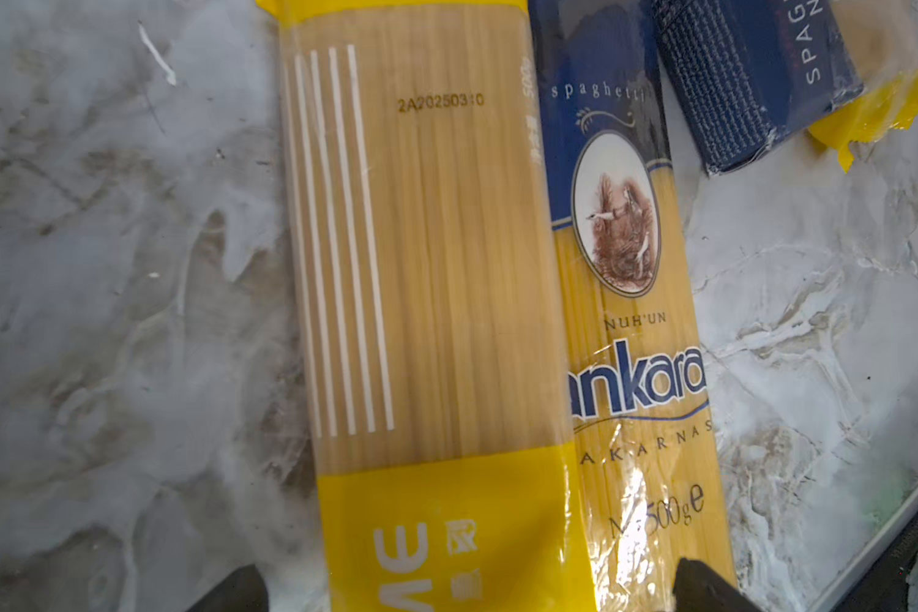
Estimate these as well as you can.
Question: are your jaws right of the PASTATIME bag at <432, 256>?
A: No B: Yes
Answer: B

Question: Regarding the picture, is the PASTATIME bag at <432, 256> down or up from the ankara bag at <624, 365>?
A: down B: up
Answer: B

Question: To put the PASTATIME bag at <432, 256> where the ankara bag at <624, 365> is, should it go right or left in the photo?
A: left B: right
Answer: B

